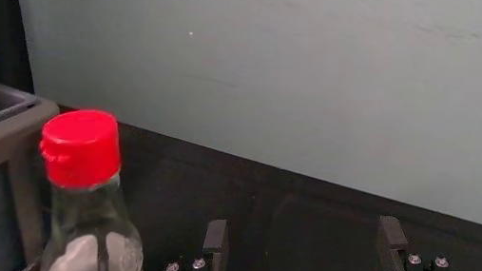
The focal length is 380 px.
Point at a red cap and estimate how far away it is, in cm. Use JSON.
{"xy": [80, 142], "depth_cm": 14.7}
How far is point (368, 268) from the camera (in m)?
0.33
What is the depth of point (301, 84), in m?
0.72
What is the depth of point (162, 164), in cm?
42.2
